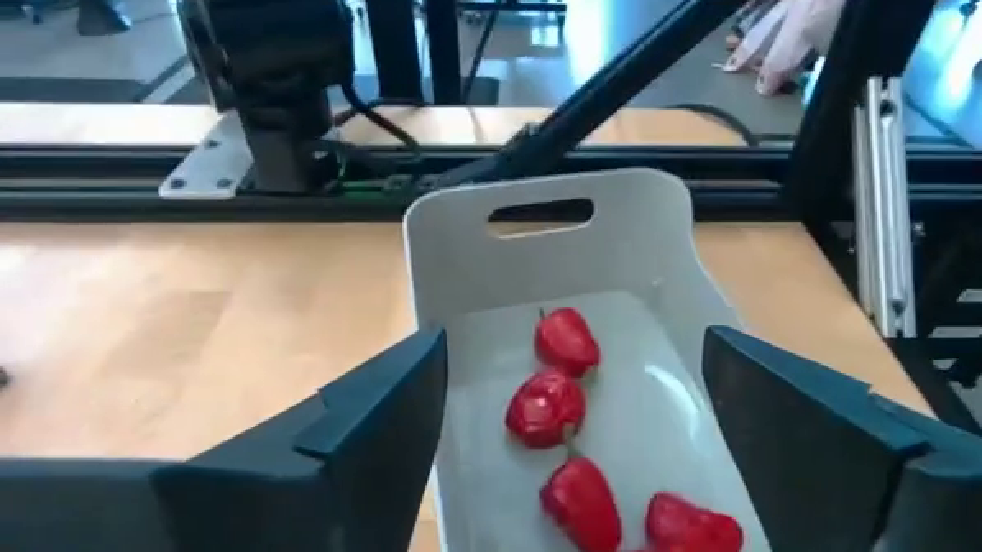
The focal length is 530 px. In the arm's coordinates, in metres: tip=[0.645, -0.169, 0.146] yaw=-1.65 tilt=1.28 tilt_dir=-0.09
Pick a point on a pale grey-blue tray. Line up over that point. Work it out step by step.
Pale grey-blue tray: pixel (611, 240)
Going straight down, the gripper lands: below the picture
Offset right in the picture ~ 0.037 m
Offset up in the picture ~ 0.165 m
Picture right, in the arm's axes = (cos(yaw), sin(yaw)) = (cos(-1.65), sin(-1.65)) = (-0.079, -0.997)
Picture up, in the arm's axes = (-sin(yaw), cos(yaw)) = (0.997, -0.079)
Move = offset right * picture right + offset up * picture up = 0.037 * (-0.079, -0.997) + 0.165 * (0.997, -0.079) = (0.162, -0.050) m
Target = tip + move = (0.645, -0.169) + (0.162, -0.050) = (0.807, -0.219) m
Distance to move = sqrt(0.162**2 + (-0.050)**2) = 0.170 m
Lined up before moving (within 0.02 m)? 0.170 >= 0.02, so no
